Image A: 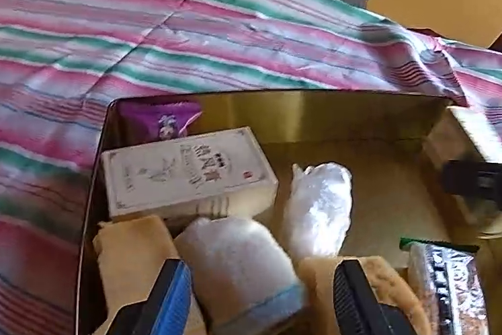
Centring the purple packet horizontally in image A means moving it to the right.
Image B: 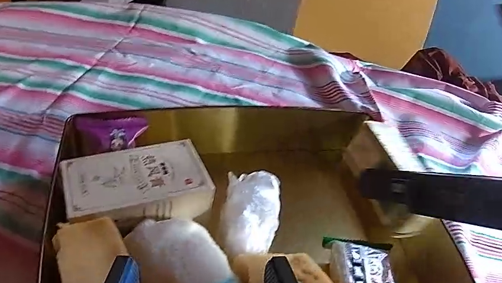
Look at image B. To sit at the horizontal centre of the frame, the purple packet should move right.
